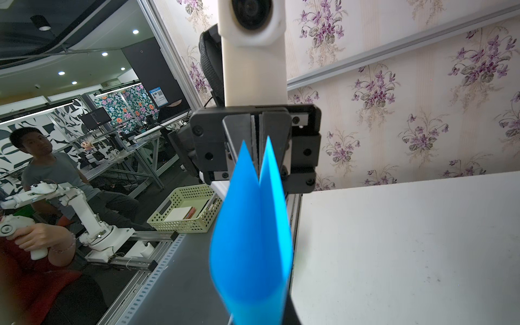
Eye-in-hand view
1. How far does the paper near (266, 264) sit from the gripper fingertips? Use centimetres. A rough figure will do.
5 centimetres.
